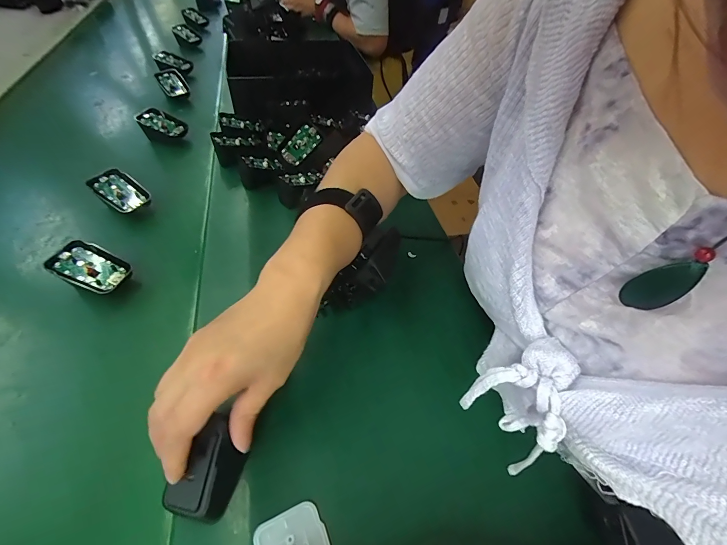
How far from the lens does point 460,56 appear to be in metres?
0.244

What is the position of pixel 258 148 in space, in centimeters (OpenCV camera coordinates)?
(-15.0, -17.7, 48.6)

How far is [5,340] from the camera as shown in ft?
1.048

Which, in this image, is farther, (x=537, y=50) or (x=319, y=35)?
(x=319, y=35)

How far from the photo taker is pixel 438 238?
421 mm

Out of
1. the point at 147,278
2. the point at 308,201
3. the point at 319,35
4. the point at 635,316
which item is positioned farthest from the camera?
the point at 319,35

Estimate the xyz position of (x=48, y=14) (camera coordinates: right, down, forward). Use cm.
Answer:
(-81.5, -66.8, 88.1)

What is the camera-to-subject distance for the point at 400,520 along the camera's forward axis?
245 mm

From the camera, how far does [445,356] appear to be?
318 mm

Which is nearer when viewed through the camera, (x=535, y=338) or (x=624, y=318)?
(x=624, y=318)

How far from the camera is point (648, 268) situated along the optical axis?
15.6cm

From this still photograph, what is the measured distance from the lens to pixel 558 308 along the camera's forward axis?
190mm

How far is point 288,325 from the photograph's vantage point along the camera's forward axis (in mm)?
230

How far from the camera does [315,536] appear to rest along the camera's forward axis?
230 mm

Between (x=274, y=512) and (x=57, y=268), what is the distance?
31.2 centimetres

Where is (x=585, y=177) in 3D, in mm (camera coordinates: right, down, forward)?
(113, -48, 173)

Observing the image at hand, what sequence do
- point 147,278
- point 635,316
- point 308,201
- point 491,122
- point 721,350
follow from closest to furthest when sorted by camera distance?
point 721,350
point 635,316
point 491,122
point 308,201
point 147,278

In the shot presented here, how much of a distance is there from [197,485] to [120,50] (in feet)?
3.520

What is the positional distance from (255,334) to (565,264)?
7.41 inches

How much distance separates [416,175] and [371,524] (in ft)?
0.913

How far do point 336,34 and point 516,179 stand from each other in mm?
933

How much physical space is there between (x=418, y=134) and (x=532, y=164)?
0.126 metres

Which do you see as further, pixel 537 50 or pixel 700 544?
pixel 537 50
